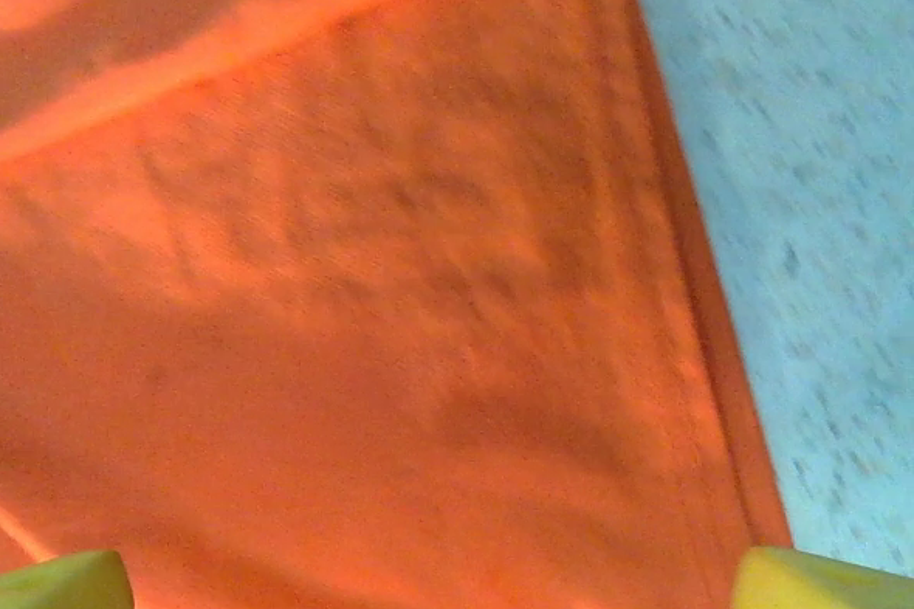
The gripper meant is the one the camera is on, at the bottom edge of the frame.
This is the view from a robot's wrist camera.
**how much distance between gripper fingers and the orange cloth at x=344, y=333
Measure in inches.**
roughly 4.7 in

